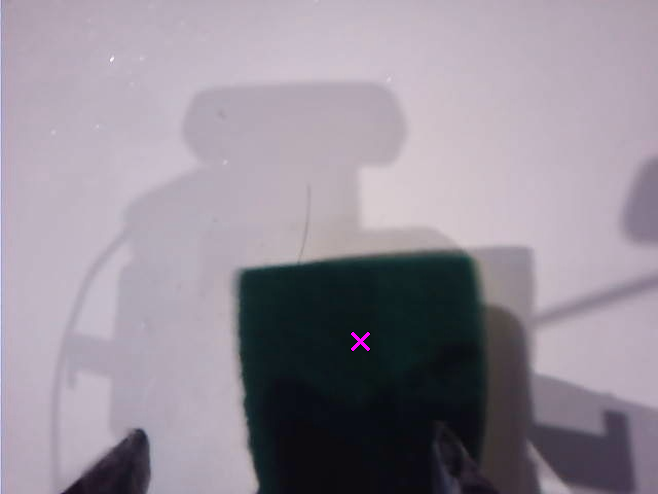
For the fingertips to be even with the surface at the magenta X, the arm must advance 4 cm.
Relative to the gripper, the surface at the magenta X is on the right.
